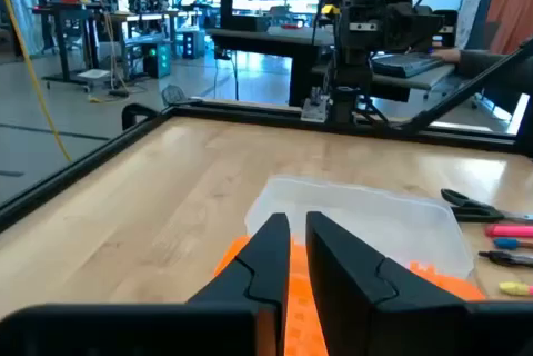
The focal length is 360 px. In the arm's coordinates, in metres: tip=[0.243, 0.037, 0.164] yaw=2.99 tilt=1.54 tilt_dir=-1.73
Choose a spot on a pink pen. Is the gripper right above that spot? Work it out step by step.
Pink pen: pixel (496, 230)
Spot straight below the gripper: below the image
Offset right in the image ≈ 0.285 m
Offset up in the image ≈ 0.276 m
Image right, in the arm's axes = (cos(yaw), sin(yaw)) = (cos(2.99), sin(2.99)) = (-0.989, 0.151)
Image up, in the arm's axes = (-sin(yaw), cos(yaw)) = (-0.151, -0.989)
Move = offset right · image right + offset up · image up = 0.285 · (-0.989, 0.151) + 0.276 · (-0.151, -0.989) = (-0.324, -0.230) m
New position = tip + move = (0.243, 0.037) + (-0.324, -0.230) = (-0.081, -0.193) m
Distance to move = √((-0.324)² + (-0.230)²) = 0.397 m
Lined up (within 0.02 m)? 0.397 ≥ 0.02, so no
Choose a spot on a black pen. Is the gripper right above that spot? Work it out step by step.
Black pen: pixel (504, 258)
Spot straight below the gripper: below the image
Offset right in the image ≈ 0.260 m
Offset up in the image ≈ 0.221 m
Image right, in the arm's axes = (cos(yaw), sin(yaw)) = (cos(2.99), sin(2.99)) = (-0.989, 0.151)
Image up, in the arm's axes = (-sin(yaw), cos(yaw)) = (-0.151, -0.989)
Move = offset right · image right + offset up · image up = 0.260 · (-0.989, 0.151) + 0.221 · (-0.151, -0.989) = (-0.291, -0.179) m
New position = tip + move = (0.243, 0.037) + (-0.291, -0.179) = (-0.048, -0.142) m
Distance to move = √((-0.291)² + (-0.179)²) = 0.342 m
Lined up (within 0.02 m)? 0.342 ≥ 0.02, so no
